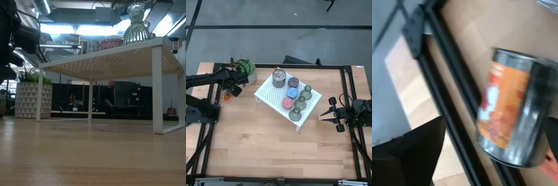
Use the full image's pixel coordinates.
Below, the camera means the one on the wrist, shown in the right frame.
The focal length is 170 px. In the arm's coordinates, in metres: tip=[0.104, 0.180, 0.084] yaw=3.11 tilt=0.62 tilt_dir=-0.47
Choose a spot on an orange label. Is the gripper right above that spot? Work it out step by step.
Orange label: pixel (517, 108)
Spot straight below the gripper: (510, 116)
Gap right in the image ≈ 0.005 m
Gap up in the image ≈ 0.007 m
Image right, in the arm's axes = (cos(yaw), sin(yaw)) = (cos(3.11), sin(3.11)) = (-1.000, 0.032)
Image up, in the arm's axes = (-sin(yaw), cos(yaw)) = (-0.032, -1.000)
Move = gap right × image right + gap up × image up = 0.005 × (-1.000, 0.032) + 0.007 × (-0.032, -1.000) = (-0.005, -0.007) m
Target = tip + move = (0.104, 0.180) + (-0.005, -0.007) = (0.099, 0.173) m
Distance to move = √((-0.005)² + (-0.007)²) = 0.009 m
Lined up (within 0.02 m)? 0.009 < 0.02, so yes
